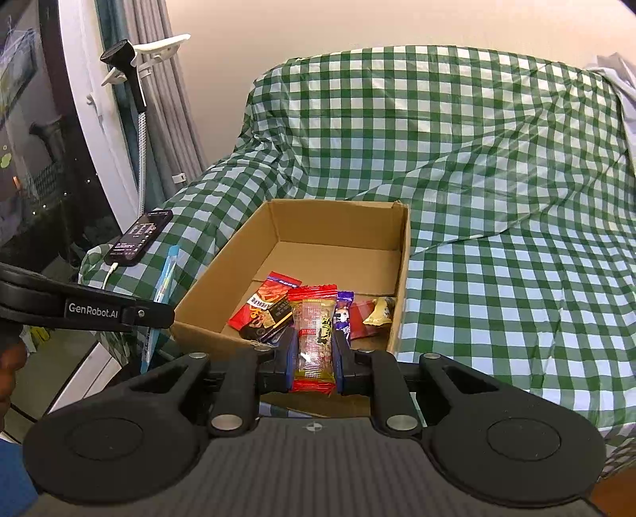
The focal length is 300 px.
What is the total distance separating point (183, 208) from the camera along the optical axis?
548 mm

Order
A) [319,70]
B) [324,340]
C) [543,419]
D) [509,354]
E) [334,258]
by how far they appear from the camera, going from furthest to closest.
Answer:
[319,70], [334,258], [509,354], [324,340], [543,419]

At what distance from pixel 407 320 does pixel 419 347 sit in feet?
0.20

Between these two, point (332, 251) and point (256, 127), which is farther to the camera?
point (256, 127)

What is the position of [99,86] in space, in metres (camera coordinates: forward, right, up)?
(0.753, -0.824, 0.688)

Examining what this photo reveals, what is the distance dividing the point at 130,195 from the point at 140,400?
1300mm

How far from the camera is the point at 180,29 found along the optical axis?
2.654 feet

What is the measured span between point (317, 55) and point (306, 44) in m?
0.13

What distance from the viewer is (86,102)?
77.5 cm

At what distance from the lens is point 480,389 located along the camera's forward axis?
6.9 cm

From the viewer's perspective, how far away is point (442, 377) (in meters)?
0.07

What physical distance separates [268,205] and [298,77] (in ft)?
1.46

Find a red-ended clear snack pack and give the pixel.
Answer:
(314, 338)

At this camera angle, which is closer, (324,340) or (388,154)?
(324,340)

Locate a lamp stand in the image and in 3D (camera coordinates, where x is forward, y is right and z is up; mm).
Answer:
(140, 98), at (687, -536, 513)

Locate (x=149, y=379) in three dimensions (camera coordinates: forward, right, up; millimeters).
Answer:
(72, -48, -33)

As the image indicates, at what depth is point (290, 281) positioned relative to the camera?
526mm

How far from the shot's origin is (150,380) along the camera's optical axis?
0.07m

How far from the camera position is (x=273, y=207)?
23.36 inches

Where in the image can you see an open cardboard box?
(403, 254)
